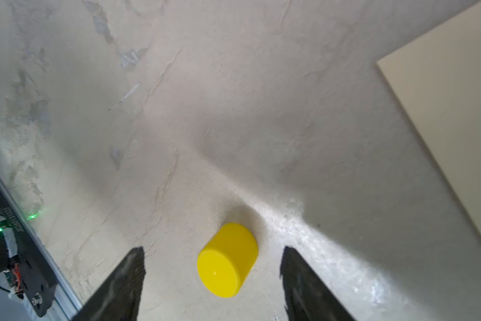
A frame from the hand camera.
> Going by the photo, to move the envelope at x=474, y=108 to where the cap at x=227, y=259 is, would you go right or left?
left
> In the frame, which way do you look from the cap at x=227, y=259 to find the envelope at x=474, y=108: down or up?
up
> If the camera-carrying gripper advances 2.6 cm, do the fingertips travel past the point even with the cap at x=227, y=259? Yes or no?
Yes
